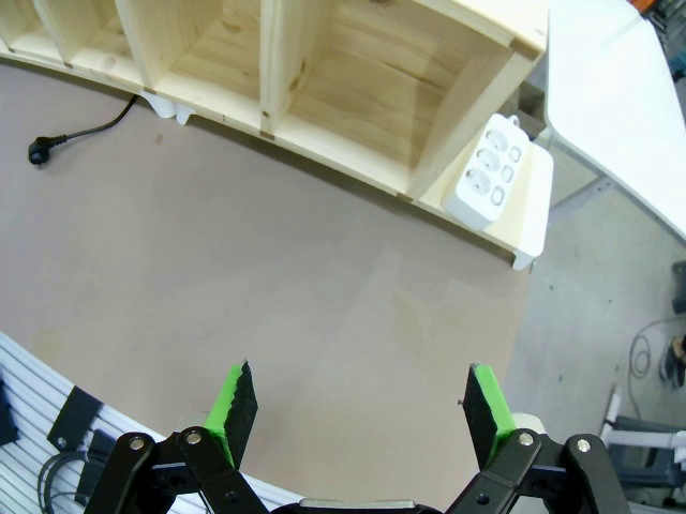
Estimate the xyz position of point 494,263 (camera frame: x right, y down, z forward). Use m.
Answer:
(0.226, -0.002, 0.553)

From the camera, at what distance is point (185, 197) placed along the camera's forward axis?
0.492 m

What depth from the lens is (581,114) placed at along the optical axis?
70.8cm

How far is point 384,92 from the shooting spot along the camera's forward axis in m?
0.507

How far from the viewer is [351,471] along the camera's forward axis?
1.449ft

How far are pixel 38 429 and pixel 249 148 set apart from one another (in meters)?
0.608

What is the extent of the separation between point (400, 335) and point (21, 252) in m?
0.556

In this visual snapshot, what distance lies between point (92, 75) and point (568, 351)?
190.9 centimetres

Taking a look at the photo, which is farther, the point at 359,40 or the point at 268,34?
the point at 359,40

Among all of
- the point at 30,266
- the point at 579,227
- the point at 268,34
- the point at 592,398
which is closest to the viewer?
the point at 268,34

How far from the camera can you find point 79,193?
46.2cm

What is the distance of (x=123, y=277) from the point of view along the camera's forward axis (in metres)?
0.449

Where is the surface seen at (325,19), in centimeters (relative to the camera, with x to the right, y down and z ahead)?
(-2.3, -30.8, 41.8)

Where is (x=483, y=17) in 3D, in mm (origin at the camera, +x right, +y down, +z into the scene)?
(95, -168, 213)

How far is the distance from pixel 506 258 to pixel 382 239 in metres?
0.200

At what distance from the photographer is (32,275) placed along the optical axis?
420mm

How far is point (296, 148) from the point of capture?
474 mm

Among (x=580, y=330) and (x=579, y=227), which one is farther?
(x=579, y=227)

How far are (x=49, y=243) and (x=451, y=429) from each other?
617mm

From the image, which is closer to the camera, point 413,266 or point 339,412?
point 339,412

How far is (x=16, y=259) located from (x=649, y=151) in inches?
52.59

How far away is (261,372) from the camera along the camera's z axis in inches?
17.89

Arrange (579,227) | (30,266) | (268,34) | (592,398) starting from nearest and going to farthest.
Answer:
(268,34)
(30,266)
(592,398)
(579,227)
